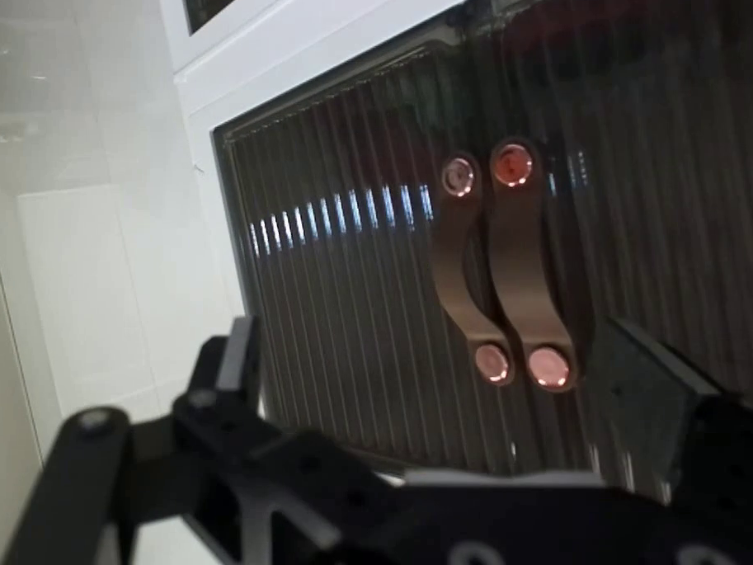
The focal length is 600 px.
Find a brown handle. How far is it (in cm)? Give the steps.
Position in the image: (519, 180)
Edges: (503, 141), (546, 389)
Apparent span = √((546 − 503)² + (389 − 141)²) = 252 px
Physical span ≈ 9.9 cm
Depth = focal length × physical span / apparent span = 600 × 9.9 / 252 = 23.6 cm
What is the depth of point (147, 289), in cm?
124.3
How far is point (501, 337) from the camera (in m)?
0.247
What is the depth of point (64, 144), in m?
1.440
